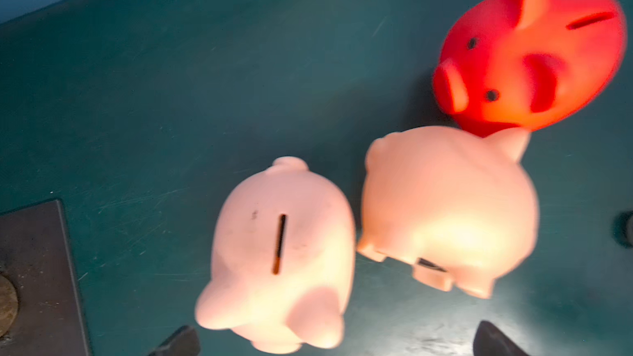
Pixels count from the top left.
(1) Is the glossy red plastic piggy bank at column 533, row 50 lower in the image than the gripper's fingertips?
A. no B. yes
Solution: A
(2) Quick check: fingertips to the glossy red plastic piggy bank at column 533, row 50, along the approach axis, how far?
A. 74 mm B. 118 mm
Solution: B
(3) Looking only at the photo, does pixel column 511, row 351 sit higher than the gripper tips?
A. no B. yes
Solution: A
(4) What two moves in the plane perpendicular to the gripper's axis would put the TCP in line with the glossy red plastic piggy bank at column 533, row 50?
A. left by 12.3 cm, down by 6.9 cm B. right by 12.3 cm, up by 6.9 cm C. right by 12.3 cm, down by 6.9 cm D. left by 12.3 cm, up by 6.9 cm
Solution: B
